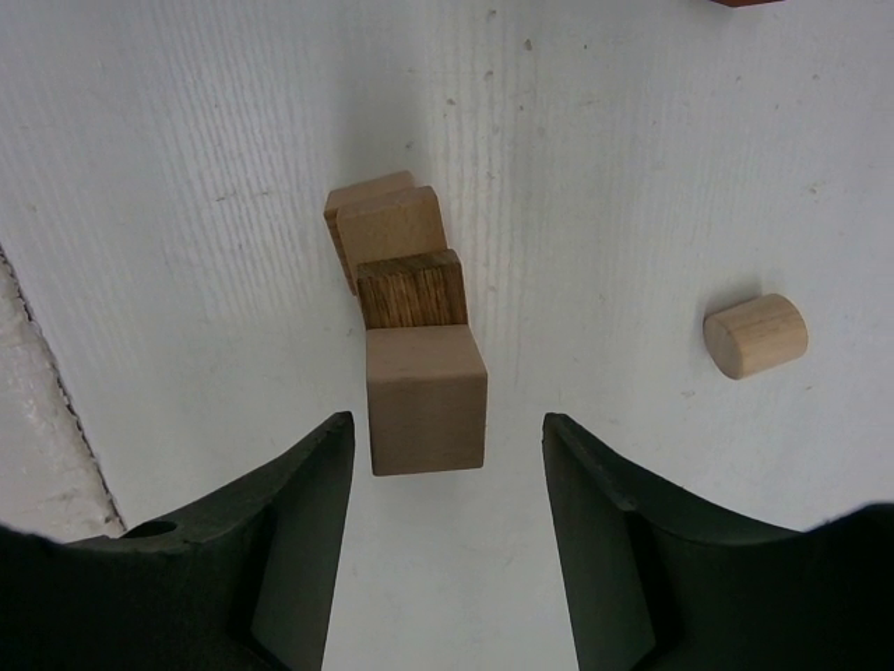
**Which way, left or right, should the small pale wooden cylinder at <759, 334> be pushed, as seen from the camera, to bring it to the middle of the picture?**
left

**Seen from the reverse side of a transparent slide of this photo, which side of the small pale block at <426, 373> is the small pale wooden cylinder at <759, 334> on: right or left?**
left

**Someone says the small pale block at <426, 373> is farther from the camera than the small pale wooden cylinder at <759, 334>. Are they right?**
no

**If a radar at the camera scanned the scene, which of the small pale block at <426, 373> or the small pale wooden cylinder at <759, 334> would give the longer echo delay?**
the small pale wooden cylinder

